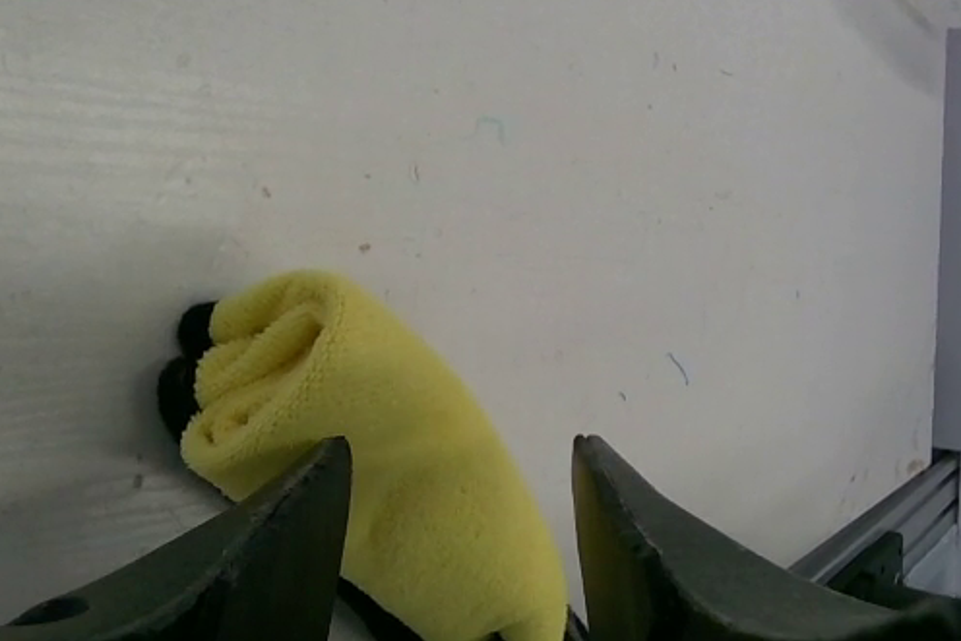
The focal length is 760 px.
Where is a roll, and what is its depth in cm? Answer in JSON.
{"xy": [378, 454], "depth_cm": 14.6}
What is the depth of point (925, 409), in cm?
64.7
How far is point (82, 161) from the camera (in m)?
0.16
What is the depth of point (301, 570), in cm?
10.5
